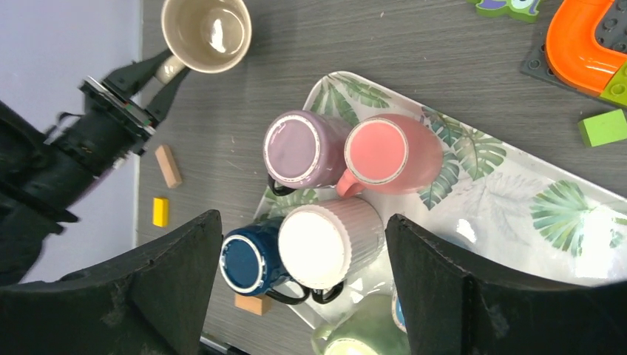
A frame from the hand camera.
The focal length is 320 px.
(1) Tell me: right or left, which way does the leaf-print tray near <503, 205> have to move to be centred across the width of the photo?
A) left
B) right
Solution: A
(2) Where the leaf-print tray near <503, 205> is the reference, is the mug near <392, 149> right or left of it in the photo?
A) left
B) right
Solution: A
(3) Picture-wise, is the mug up or down from the leaf-print tray near <503, 205>?
A) up
B) down
Solution: A
